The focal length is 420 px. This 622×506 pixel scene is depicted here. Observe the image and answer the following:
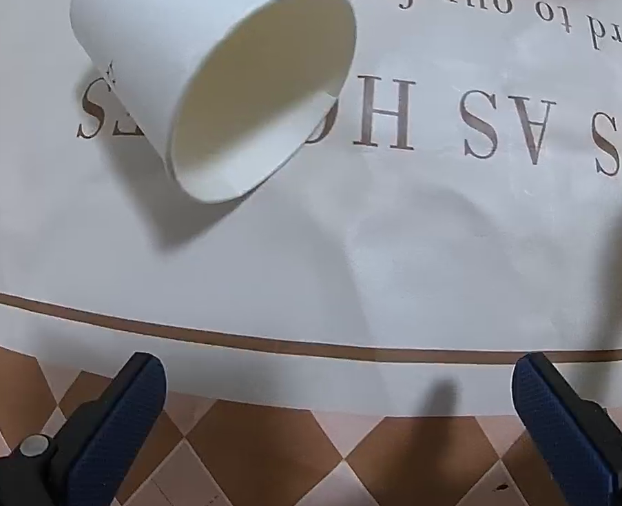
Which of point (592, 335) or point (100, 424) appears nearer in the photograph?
point (100, 424)

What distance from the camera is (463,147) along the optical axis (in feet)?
0.44

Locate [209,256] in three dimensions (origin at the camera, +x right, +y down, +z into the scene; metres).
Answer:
(-0.033, 0.001, 0.137)

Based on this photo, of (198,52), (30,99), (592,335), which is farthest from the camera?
(30,99)

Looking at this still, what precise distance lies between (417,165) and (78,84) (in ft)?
0.46

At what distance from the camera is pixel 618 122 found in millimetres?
129

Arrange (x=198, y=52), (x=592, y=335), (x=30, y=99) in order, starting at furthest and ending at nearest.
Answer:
(x=30, y=99)
(x=592, y=335)
(x=198, y=52)

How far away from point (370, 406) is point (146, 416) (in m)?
0.07

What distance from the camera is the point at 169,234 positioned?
0.14 meters

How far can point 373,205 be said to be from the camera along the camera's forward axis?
5.28 inches

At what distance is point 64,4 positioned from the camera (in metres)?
0.15

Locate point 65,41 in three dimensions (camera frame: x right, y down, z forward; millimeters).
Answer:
(-112, -92, 148)

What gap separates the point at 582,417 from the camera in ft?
0.23

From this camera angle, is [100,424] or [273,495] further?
[273,495]

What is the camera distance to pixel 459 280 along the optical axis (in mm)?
131

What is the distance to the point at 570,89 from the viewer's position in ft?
0.43

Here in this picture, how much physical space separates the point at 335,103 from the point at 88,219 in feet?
0.33

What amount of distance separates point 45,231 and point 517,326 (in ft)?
0.58

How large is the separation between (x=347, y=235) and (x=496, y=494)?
110 mm

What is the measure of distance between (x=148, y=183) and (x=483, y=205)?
116 mm

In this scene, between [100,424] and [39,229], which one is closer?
[100,424]

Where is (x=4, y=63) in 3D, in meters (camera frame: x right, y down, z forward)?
(-0.152, -0.089, 0.150)

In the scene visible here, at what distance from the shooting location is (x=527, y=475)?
12.4 cm
